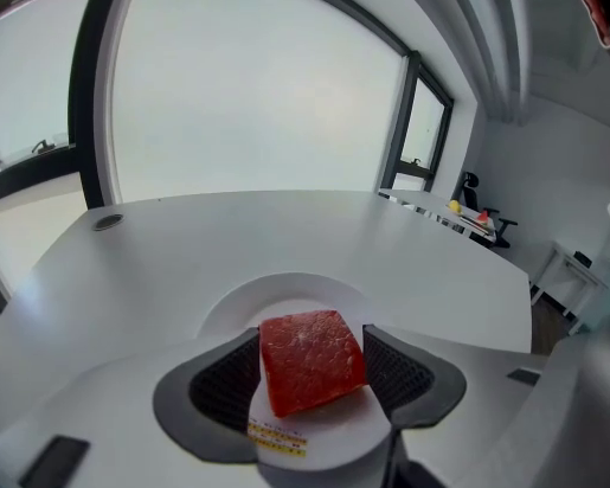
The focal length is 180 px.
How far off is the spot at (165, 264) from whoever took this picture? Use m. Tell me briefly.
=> Somewhere near 0.199 m.
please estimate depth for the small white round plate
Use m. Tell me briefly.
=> Estimated at 0.179 m.
